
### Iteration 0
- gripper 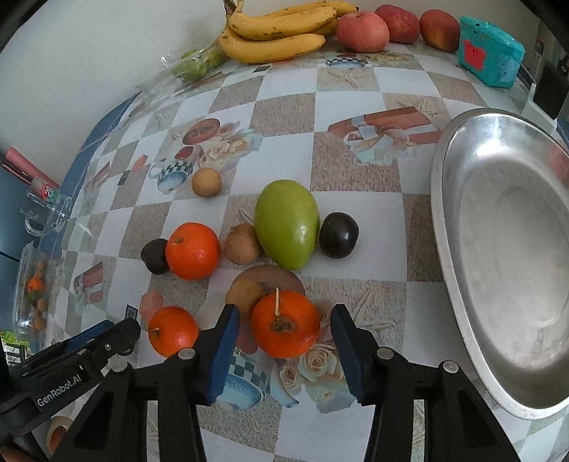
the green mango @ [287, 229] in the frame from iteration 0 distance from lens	13 centimeters
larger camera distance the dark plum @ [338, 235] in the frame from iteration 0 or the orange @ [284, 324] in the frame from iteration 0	the dark plum

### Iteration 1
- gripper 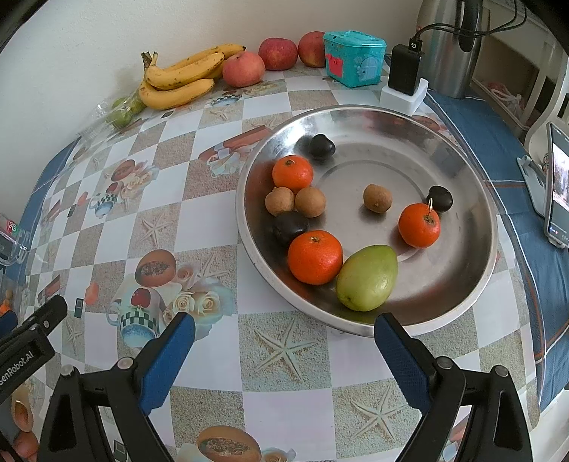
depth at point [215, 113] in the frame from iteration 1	31 centimeters
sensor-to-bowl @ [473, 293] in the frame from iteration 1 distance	12 centimeters
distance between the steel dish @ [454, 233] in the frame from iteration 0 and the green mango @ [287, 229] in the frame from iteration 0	11 centimeters
